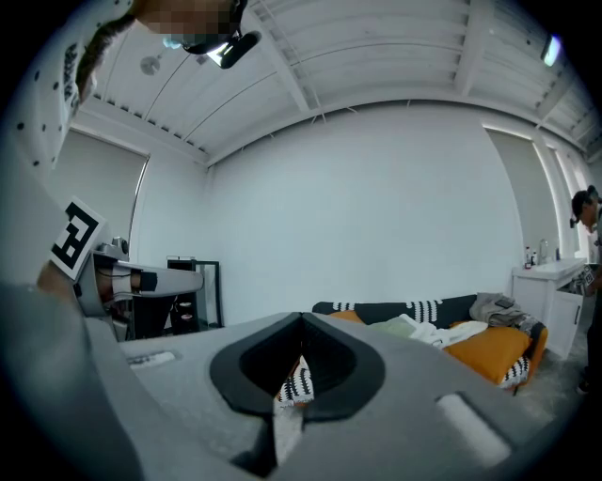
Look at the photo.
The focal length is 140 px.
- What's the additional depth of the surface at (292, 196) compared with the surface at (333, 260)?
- 23 cm
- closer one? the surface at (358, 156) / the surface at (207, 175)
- the surface at (358, 156)
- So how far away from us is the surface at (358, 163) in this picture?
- 121 cm
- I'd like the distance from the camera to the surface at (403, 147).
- 105 cm
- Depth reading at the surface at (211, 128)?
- 147 cm
